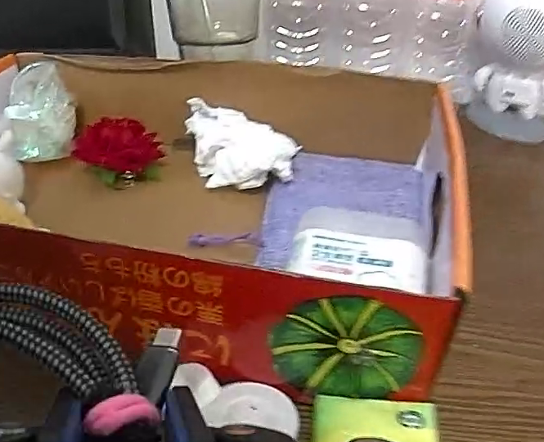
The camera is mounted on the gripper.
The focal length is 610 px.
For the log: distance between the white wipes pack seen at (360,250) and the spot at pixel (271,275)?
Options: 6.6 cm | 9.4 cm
6.6 cm

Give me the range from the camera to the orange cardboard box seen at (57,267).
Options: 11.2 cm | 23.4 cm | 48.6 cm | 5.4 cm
23.4 cm

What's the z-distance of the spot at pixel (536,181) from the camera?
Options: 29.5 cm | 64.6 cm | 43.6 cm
43.6 cm

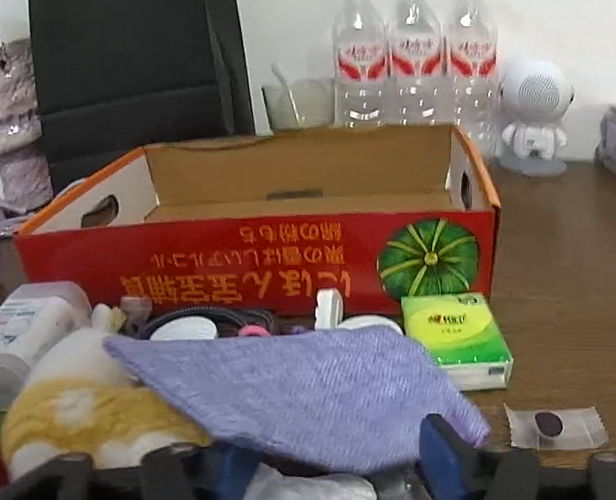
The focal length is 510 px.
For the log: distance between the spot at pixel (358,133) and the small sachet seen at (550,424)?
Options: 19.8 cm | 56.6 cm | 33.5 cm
33.5 cm

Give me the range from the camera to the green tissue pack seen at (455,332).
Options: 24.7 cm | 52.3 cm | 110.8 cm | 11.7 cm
24.7 cm

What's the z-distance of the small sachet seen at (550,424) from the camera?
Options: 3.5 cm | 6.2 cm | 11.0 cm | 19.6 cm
19.6 cm

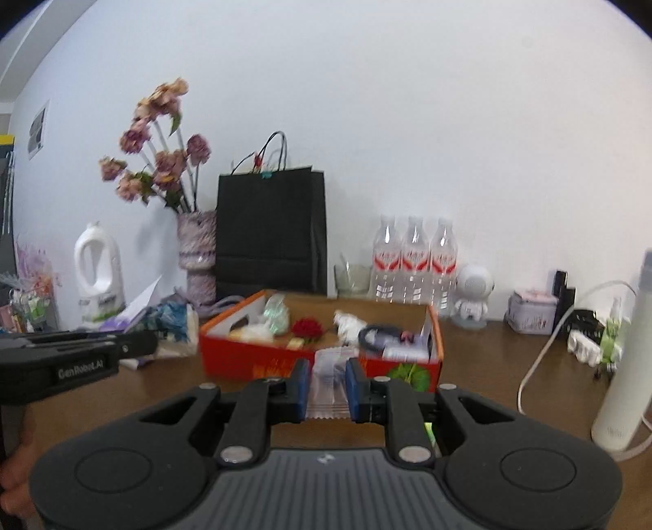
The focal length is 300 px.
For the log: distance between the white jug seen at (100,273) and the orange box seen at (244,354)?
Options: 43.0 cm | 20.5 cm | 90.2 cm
43.0 cm

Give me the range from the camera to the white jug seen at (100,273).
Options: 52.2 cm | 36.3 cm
52.2 cm

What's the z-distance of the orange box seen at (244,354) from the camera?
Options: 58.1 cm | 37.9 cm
37.9 cm

